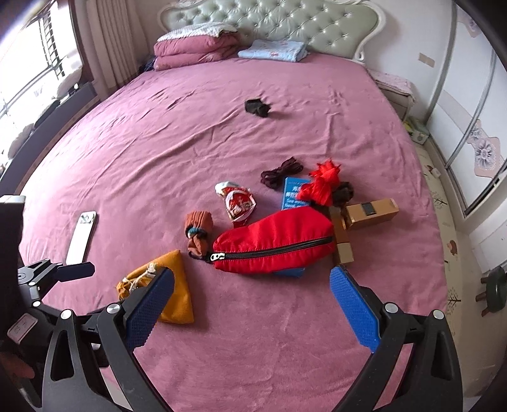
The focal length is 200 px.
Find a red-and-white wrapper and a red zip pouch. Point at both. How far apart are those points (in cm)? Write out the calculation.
Red-and-white wrapper: at (240, 202), depth ≈ 35.6 cm
Red zip pouch: at (291, 238), depth ≈ 28.0 cm
Gap in the image plane ≈ 9.7 cm
Depth gap = 35.6 - 28.0 = 7.6 cm
Distance = √(gap in the image plane² + depth gap²) = √(9.7² + 7.6²) = 12.3 cm
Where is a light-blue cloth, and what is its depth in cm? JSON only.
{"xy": [285, 50], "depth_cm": 104.2}
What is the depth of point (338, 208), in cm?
33.8
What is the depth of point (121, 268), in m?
0.313
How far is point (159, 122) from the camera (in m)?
0.602
